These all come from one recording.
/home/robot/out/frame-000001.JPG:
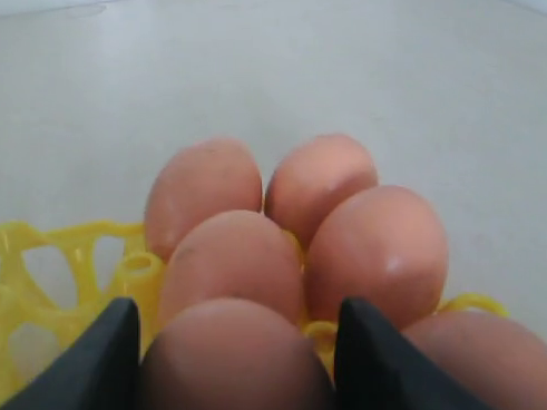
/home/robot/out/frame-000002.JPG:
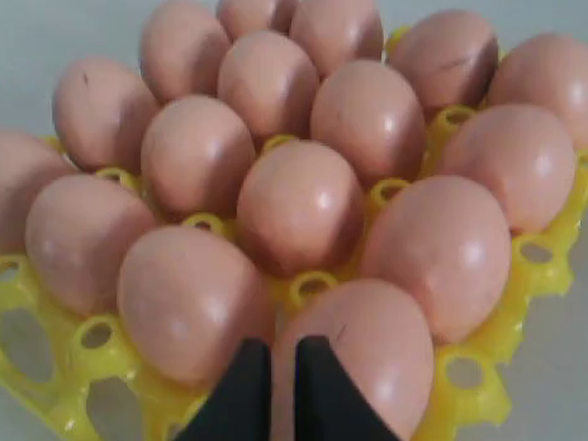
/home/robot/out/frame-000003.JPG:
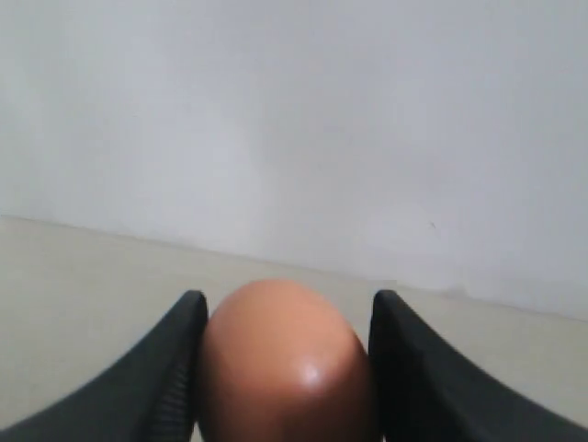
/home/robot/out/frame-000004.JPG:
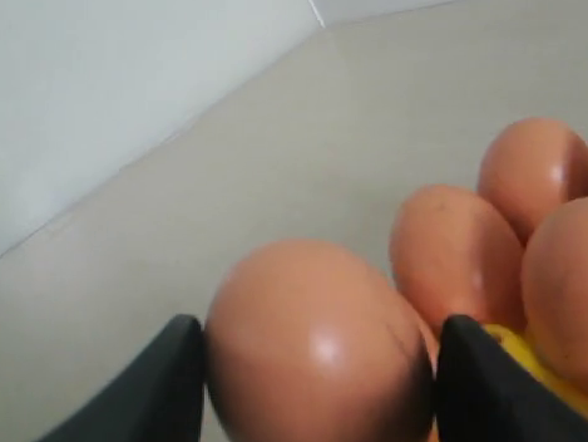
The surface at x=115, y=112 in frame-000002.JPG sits 22.4 centimetres from the camera.
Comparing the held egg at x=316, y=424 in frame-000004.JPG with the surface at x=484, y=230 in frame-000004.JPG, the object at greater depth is the surface at x=484, y=230 in frame-000004.JPG.
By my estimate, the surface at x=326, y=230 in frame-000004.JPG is 37.5 centimetres from the camera.
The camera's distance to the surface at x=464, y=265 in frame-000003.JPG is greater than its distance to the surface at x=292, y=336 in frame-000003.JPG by 28.6 centimetres.
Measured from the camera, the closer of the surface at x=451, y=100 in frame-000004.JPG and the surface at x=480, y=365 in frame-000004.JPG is the surface at x=480, y=365 in frame-000004.JPG.
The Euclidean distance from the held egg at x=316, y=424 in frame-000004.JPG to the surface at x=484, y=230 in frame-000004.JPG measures 11.1 centimetres.
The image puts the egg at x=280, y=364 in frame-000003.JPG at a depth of 9.8 centimetres.
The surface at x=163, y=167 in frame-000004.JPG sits 66.8 centimetres from the camera.
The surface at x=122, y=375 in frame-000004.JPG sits 9.7 centimetres from the camera.
